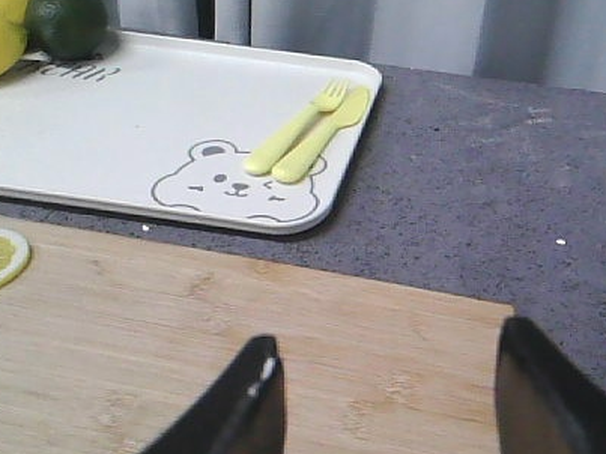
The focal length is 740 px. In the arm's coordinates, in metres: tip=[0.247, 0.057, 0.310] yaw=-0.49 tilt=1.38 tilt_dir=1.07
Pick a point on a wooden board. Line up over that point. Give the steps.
Wooden board: at (44, 381)
Spot straight below the gripper: below the image
Error right in the image ≈ -0.158 m
Error up in the image ≈ 0.165 m
Image right, in the arm's axes = (cos(yaw), sin(yaw)) = (cos(-0.49), sin(-0.49)) = (0.882, -0.471)
Image up, in the arm's axes = (-sin(yaw), cos(yaw)) = (0.471, 0.882)
Move = error right × image right + error up × image up = -0.158 × (0.882, -0.471) + 0.165 × (0.471, 0.882) = (-0.062, 0.220) m
New position = tip + move = (0.247, 0.057) + (-0.062, 0.220) = (0.185, 0.277) m
Distance to move = √((-0.062)² + 0.220²) = 0.229 m
Lined up before moving (within 0.02 m)? 0.229 ≥ 0.02, so no
